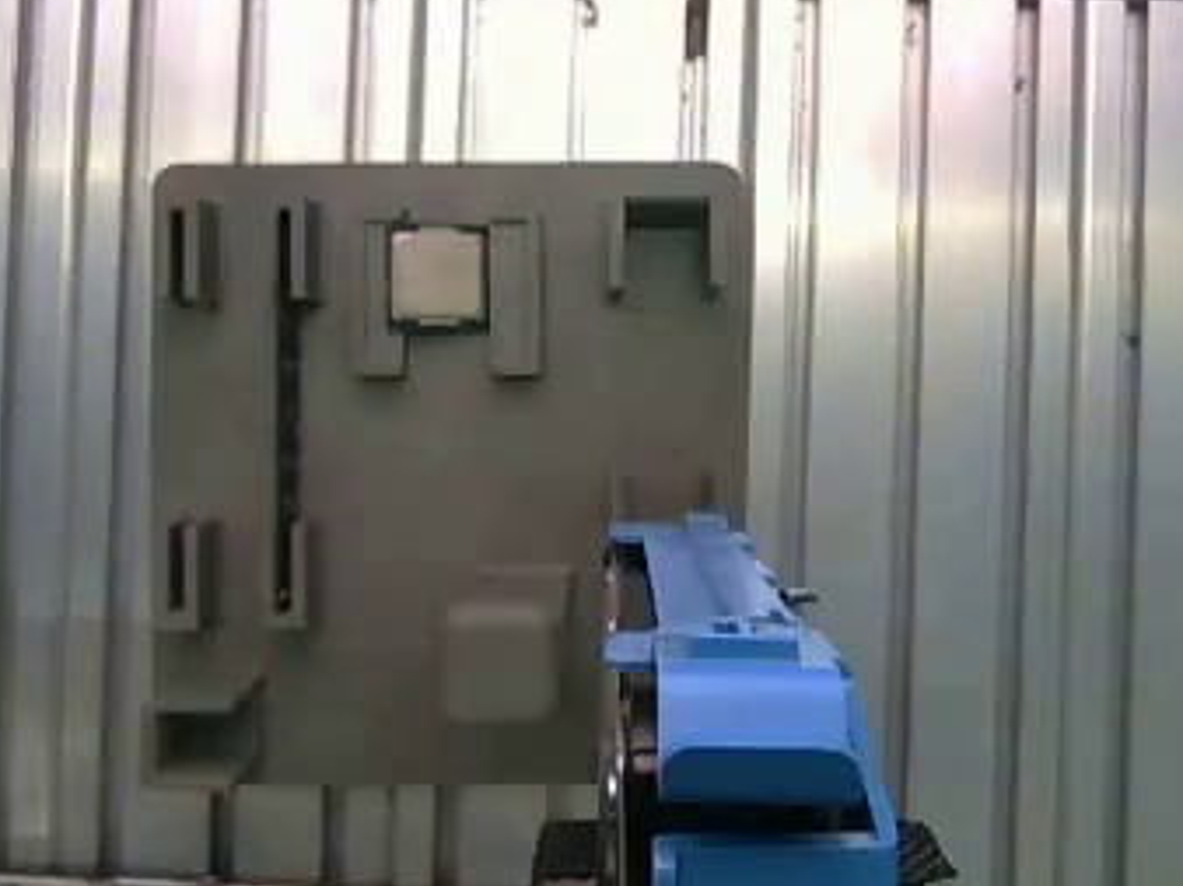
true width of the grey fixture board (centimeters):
20.7
